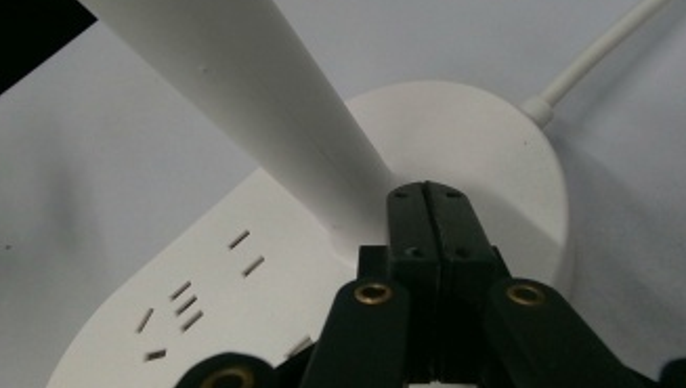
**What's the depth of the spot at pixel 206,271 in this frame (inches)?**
5.8 in

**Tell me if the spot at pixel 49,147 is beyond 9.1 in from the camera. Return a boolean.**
true

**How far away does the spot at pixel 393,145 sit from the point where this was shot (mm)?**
139 mm

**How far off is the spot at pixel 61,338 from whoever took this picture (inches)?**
8.3 in

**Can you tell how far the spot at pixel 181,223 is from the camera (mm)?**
214 mm

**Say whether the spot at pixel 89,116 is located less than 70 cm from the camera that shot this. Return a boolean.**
true

